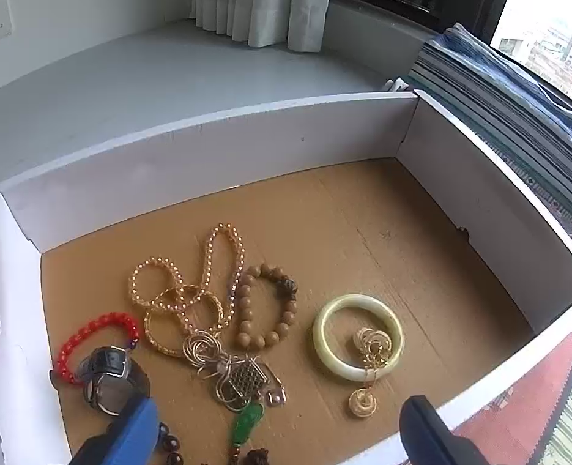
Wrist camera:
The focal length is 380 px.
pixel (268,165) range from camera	41 cm
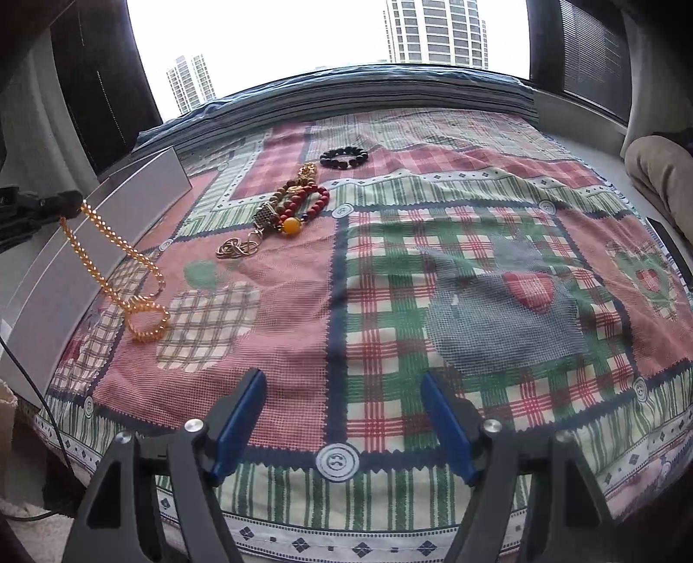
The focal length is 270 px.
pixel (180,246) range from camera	29 cm
